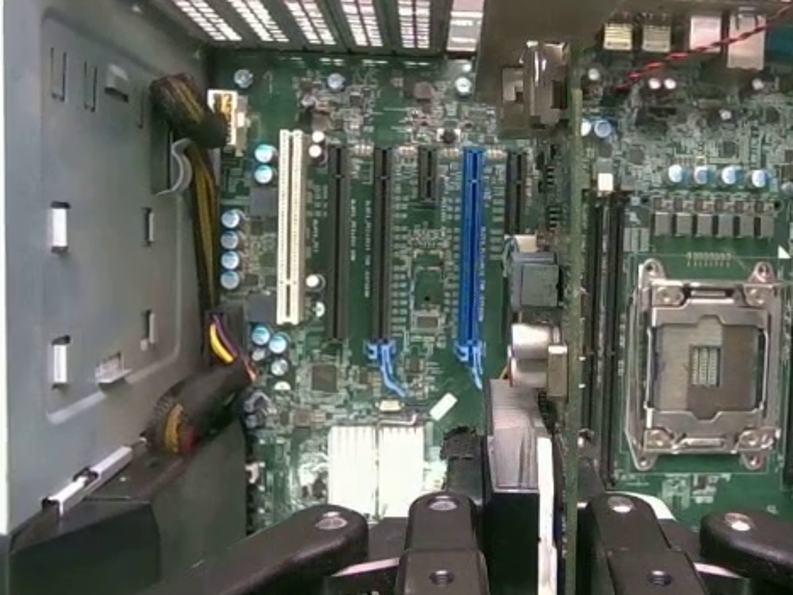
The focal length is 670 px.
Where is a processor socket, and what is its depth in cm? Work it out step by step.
Pixel: (702, 354)
Edges: (702, 281), (702, 453)
Span in the image = 453 − 281 = 172 px
True span ≈ 8.4 cm
Distance from the camera = focal length × true span ÷ span in the image = 670 × 8.4 ÷ 172 = 32.7 cm
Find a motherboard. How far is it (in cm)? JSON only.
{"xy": [399, 238], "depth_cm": 31.2}
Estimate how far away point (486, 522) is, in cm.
11.4
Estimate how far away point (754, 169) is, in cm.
32.2
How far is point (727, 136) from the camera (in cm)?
32.2
